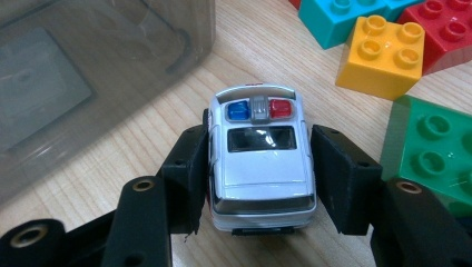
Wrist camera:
> From this vantage point, how far off is the green block at x=432, y=150?
86 mm
> which one is more distant the toy police car at x=259, y=155 or the yellow block at x=382, y=55
the yellow block
> Edge to edge, how wide is the yellow block at x=382, y=55?
33 mm
